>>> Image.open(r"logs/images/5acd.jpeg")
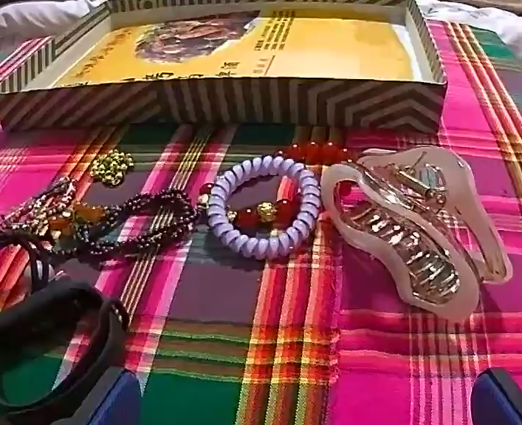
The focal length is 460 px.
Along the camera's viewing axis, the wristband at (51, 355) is 17.0 centimeters out.
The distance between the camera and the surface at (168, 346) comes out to 17.1 centimeters.
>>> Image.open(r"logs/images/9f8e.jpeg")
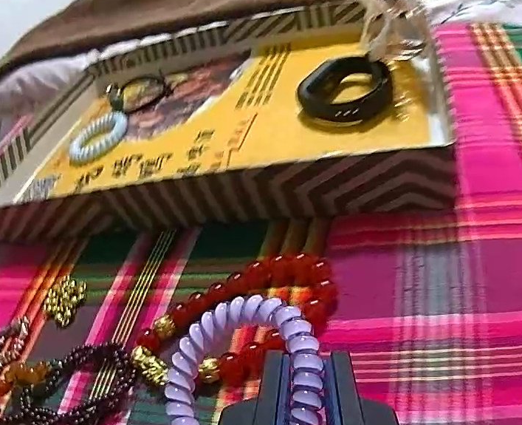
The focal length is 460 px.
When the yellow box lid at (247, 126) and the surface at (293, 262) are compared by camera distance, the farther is the yellow box lid at (247, 126).
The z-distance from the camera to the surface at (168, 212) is 23.0 centimeters.
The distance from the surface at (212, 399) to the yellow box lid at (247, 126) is 18.3 centimeters.
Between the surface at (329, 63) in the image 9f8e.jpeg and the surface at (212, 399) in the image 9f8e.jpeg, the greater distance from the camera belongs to the surface at (329, 63) in the image 9f8e.jpeg.
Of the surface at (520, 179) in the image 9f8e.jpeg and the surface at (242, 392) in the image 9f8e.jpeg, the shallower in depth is the surface at (242, 392) in the image 9f8e.jpeg.
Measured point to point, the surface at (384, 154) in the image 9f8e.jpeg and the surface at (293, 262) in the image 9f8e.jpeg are 5.8 centimeters apart.
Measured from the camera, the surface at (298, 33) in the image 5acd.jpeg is 39.6 centimeters away.
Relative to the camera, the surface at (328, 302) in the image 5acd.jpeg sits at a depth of 18.0 centimeters.
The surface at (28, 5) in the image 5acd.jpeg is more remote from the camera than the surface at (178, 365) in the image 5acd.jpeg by 57.5 centimeters.
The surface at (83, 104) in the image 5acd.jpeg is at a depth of 29.0 centimeters.
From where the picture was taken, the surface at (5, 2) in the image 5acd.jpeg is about 75.8 centimeters away.
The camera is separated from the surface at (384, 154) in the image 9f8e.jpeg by 17.9 centimeters.
